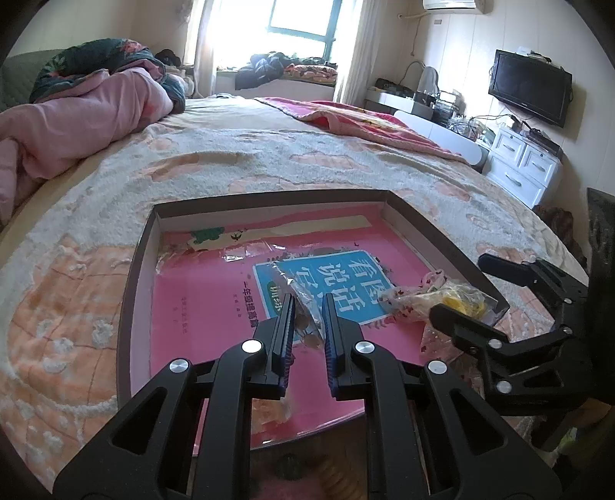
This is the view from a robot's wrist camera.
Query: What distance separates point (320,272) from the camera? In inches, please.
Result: Close to 8 in.
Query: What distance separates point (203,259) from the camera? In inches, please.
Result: Close to 8 in.
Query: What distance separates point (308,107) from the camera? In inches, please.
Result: Close to 42 in.
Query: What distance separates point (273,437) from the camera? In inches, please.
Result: Close to 4 in.
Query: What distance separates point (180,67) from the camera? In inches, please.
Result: Close to 61 in.
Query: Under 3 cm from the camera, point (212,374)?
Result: No.
